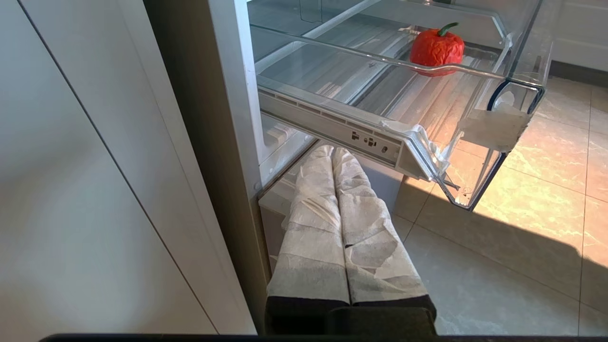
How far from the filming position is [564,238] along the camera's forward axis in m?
1.30

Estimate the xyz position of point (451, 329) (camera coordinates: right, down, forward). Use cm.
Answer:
(50.3, 52.4, 103.4)

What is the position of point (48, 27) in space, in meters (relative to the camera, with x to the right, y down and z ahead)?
(-0.137, -0.079, 0.167)

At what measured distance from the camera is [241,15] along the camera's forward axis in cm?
25.8

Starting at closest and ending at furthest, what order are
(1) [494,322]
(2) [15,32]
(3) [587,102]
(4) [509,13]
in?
1. (2) [15,32]
2. (4) [509,13]
3. (1) [494,322]
4. (3) [587,102]

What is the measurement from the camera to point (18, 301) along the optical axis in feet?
0.70

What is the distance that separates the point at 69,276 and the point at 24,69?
0.16 metres

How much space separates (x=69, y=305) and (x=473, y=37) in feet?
2.48

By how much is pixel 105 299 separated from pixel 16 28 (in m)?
0.23

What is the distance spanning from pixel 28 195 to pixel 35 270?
2.38 inches

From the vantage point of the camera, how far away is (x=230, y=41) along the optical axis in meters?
0.26

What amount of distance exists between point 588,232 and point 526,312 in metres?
0.56

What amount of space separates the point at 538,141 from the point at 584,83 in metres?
0.92

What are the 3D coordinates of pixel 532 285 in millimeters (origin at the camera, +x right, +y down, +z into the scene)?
(865, 419, 1152)

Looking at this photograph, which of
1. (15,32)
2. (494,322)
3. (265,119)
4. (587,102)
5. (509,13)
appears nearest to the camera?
(15,32)

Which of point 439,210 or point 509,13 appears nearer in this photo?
point 509,13

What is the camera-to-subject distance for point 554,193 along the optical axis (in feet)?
4.84

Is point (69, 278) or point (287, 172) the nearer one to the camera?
point (69, 278)

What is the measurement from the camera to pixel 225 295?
49.0cm

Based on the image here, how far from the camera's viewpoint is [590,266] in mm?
1207

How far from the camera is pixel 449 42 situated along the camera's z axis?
0.46 metres

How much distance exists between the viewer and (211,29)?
0.782 feet

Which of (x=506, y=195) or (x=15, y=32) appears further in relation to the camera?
(x=506, y=195)
